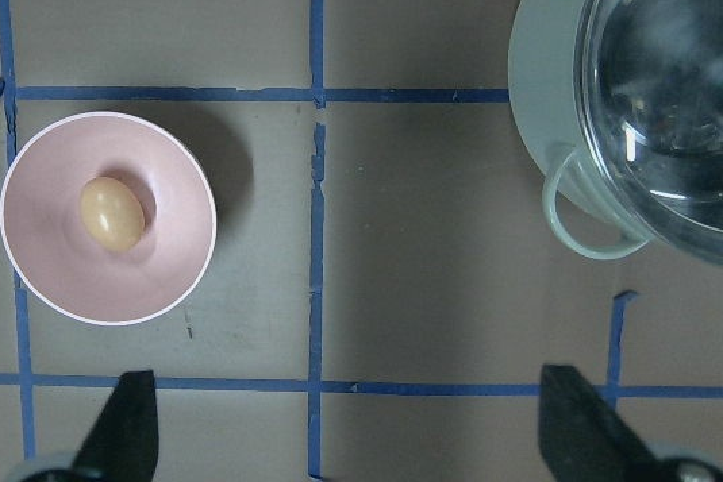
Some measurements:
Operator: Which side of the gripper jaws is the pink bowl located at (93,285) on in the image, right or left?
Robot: left
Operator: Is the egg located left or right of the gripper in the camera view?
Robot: left
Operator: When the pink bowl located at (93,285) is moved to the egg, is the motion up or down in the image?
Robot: up
